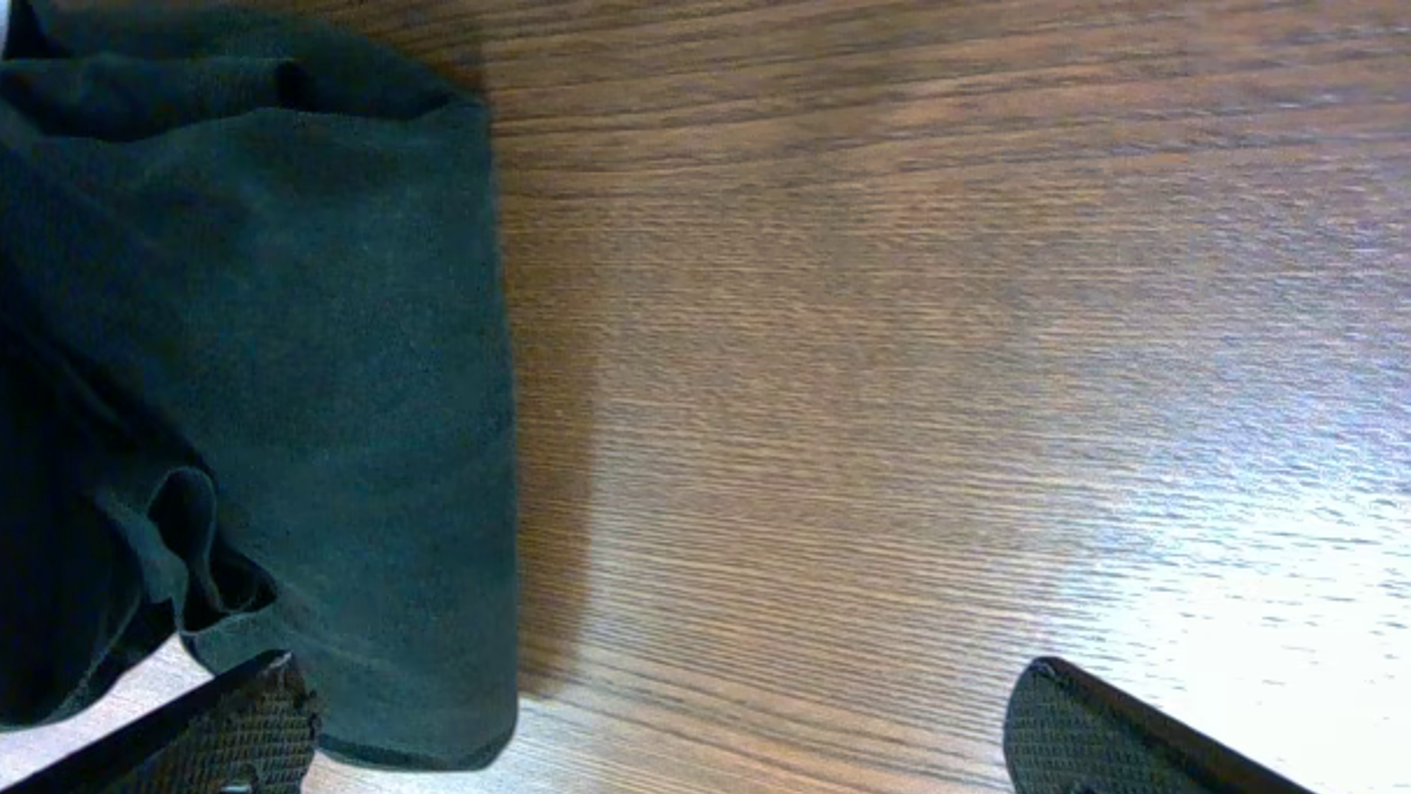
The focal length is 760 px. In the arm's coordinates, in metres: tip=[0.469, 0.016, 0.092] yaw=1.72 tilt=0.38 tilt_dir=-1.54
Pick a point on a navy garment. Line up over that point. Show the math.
Navy garment: pixel (217, 420)
Where the gripper would land: (814, 421)
Gap right in the picture ≈ -0.143 m
Gap up in the picture ≈ -0.006 m
Picture right, in the arm's axes = (cos(yaw), sin(yaw)) = (cos(1.72), sin(1.72)) = (-0.149, 0.989)
Picture up, in the arm's axes = (-sin(yaw), cos(yaw)) = (-0.989, -0.149)
Move = gap right * picture right + gap up * picture up = -0.143 * (-0.149, 0.989) + (-0.006) * (-0.989, -0.149) = (0.027, -0.141) m
Goal = tip + move = (0.469, 0.016) + (0.027, -0.141) = (0.496, -0.125) m
Length of the move = sqrt(0.027^2 + (-0.141)^2) = 0.144 m
Lined up to begin with (within 0.02 m)? 0.144 >= 0.02, so no
